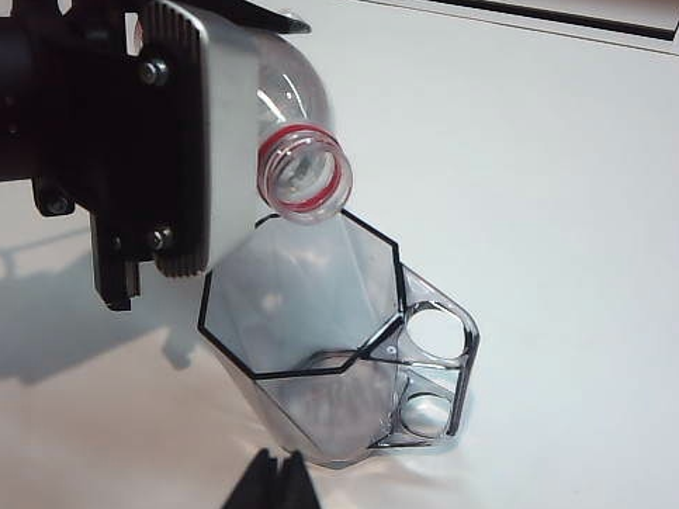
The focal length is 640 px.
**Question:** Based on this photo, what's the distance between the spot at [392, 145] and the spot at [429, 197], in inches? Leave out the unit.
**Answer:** 2.2

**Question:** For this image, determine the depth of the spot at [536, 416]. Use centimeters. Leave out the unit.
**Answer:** 30.6

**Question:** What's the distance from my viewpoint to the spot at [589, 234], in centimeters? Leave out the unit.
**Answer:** 36.8

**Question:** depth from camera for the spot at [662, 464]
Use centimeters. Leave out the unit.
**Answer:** 28.6

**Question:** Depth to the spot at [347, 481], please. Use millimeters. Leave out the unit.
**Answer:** 297

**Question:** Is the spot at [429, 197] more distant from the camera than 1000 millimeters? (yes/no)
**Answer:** No

